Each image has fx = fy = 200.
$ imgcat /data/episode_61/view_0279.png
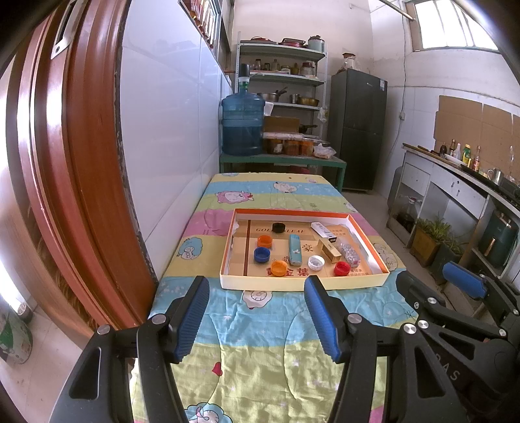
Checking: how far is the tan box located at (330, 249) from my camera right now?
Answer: 37.8 centimeters
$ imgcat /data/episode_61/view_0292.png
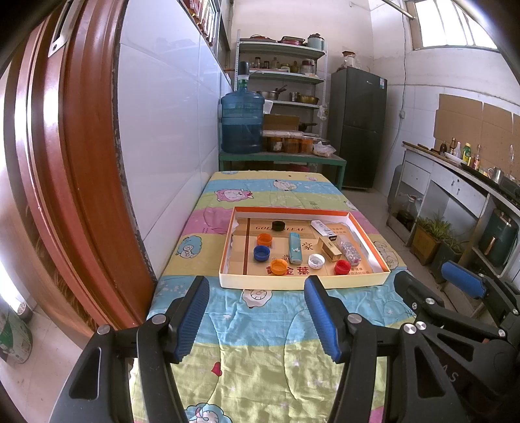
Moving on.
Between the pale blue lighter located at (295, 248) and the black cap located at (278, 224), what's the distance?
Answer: 9.9 centimeters
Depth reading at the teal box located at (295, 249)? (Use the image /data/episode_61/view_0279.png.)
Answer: 38.2 centimeters
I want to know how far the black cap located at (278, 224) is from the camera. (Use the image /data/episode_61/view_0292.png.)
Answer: 46.4 centimeters
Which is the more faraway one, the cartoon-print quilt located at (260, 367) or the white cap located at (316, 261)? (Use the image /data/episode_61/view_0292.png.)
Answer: The white cap
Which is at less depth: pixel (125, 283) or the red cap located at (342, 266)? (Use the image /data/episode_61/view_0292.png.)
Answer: Pixel (125, 283)
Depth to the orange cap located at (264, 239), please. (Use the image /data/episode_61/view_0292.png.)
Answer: 40.7 centimeters
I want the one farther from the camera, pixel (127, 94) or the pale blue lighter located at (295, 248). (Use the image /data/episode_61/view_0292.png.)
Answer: The pale blue lighter located at (295, 248)
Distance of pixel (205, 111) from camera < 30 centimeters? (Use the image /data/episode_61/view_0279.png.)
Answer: Nope
